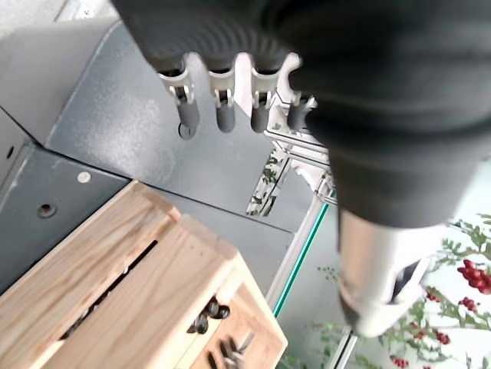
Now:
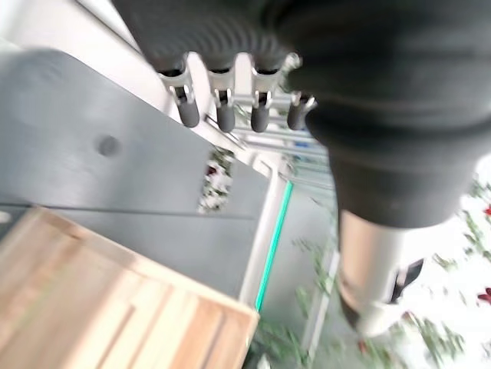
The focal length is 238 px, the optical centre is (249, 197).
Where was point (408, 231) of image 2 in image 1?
on the gripper
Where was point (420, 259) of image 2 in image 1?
on the gripper
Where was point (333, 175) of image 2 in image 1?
on the gripper
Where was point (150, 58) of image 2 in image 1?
on the gripper
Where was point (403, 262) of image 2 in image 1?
on the gripper
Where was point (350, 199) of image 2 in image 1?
on the gripper
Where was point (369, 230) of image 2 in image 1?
on the gripper
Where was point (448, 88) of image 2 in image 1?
on the gripper
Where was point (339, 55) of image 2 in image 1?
on the gripper
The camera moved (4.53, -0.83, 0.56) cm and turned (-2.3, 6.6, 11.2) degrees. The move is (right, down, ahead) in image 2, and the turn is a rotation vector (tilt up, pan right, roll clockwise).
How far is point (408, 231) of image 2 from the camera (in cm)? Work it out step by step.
Match in image 1: it moves with the camera, so can't triangulate
Depth ≈ 6.2 cm
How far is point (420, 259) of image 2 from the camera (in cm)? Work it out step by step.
Match in image 1: it moves with the camera, so can't triangulate
Depth ≈ 6.9 cm
